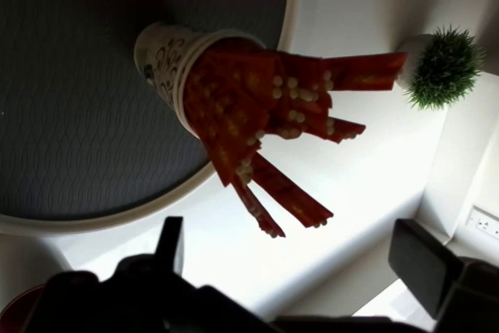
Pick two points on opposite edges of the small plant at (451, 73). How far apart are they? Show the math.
Actual span ≈ 9.1 cm
Opposite edges: (420, 60), (474, 83)
Span in the image = √((474 − 420)² + (83 − 60)²) = 59 px
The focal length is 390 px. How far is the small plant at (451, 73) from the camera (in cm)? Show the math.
Distance = focal length × actual span ÷ span in the image = 390 × 9.1 ÷ 59 = 60.2 cm
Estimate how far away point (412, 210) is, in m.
1.037
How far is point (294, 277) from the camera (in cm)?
86.1
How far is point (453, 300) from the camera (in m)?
0.094
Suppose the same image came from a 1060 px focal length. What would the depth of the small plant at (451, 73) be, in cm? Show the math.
Distance = focal length × actual span ÷ span in the image = 1060 × 9.1 ÷ 59 = 163.5 cm
